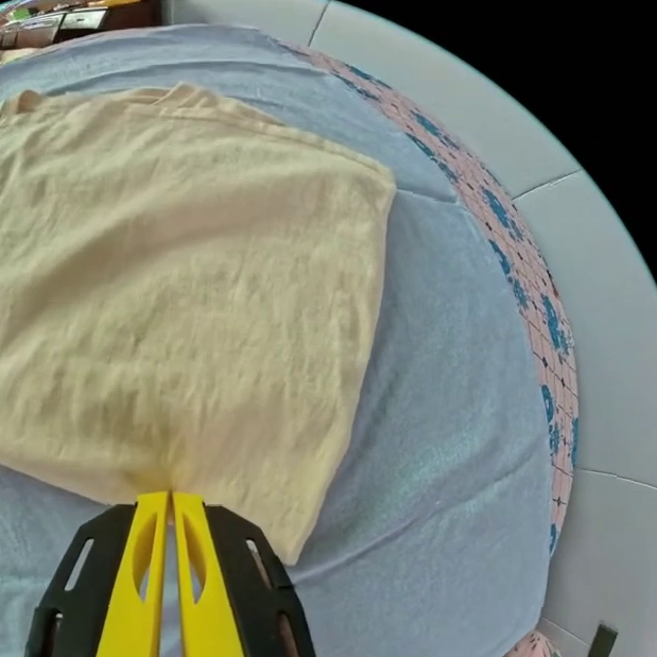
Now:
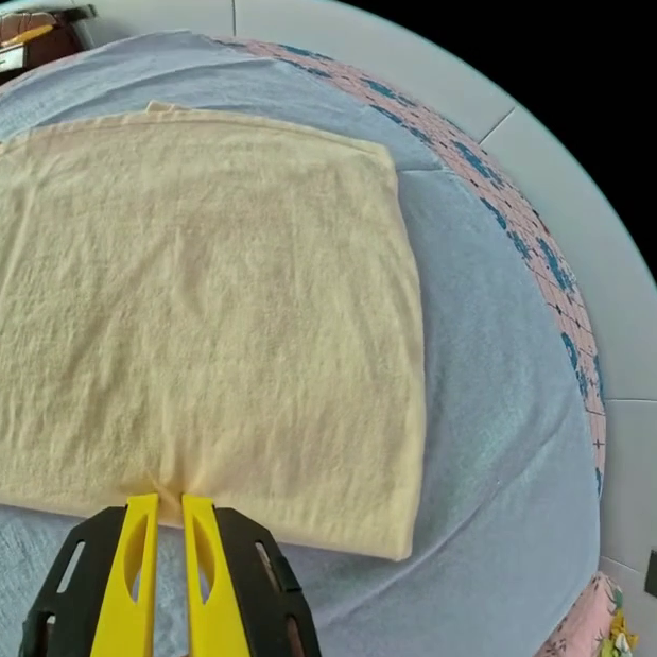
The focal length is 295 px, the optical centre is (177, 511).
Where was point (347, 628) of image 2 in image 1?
hidden
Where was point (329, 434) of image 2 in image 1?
[250, 404]
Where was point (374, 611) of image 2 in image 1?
hidden
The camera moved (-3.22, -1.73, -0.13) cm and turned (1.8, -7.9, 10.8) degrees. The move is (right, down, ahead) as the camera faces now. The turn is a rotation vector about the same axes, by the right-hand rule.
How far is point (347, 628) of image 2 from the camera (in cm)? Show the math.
Same point in image 1: hidden, so can't triangulate
Depth by eye ≈ 17.3 cm
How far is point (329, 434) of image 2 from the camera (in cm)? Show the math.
Same point in image 1: (250, 404)
Lens distortion: too large to triangulate
Depth by eye ≈ 13.6 cm
